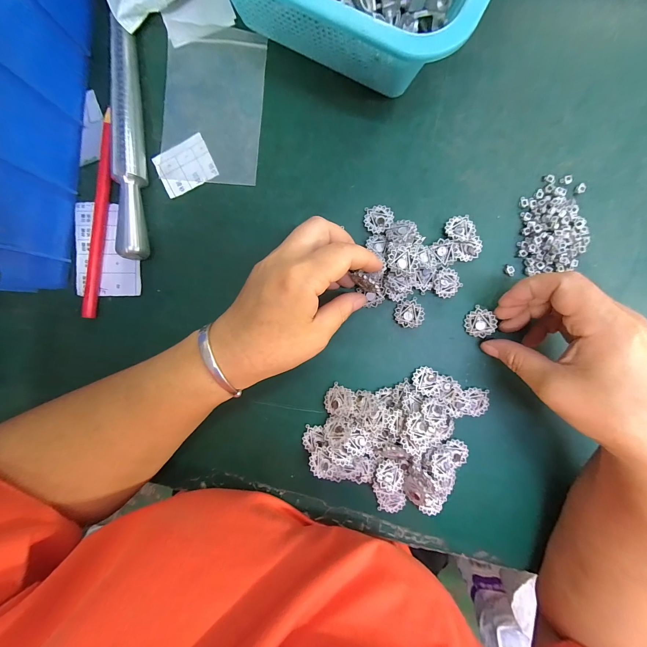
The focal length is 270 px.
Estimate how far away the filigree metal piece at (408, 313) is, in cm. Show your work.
Opposite edges: (393, 314), (424, 314)
Real size parallel to the image plane ≈ 2.6 cm
Apparent size = 424 - 393 = 31 px
Depth = focal length · real size / apparent size = 270 · 2.6 / 31 = 22.6 cm
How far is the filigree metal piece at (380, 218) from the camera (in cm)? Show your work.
Opposite edges: (363, 220), (394, 220)
Real size parallel to the image plane ≈ 2.5 cm
Apparent size = 394 - 363 = 31 px
Depth = focal length · real size / apparent size = 270 · 2.5 / 31 = 21.8 cm
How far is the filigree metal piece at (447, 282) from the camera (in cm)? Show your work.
Opposite edges: (447, 267), (447, 298)
Real size parallel to the image plane ≈ 2.5 cm
Apparent size = 298 - 267 = 31 px
Depth = focal length · real size / apparent size = 270 · 2.5 / 31 = 21.8 cm
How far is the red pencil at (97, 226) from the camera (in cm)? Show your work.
Opposite edges: (110, 112), (87, 319)
Real size parallel to the image plane ≈ 16.9 cm
Apparent size = √((110 - 87)² + (319 - 112)²) = 208 px
Depth = focal length · real size / apparent size = 270 · 16.9 / 208 = 21.9 cm
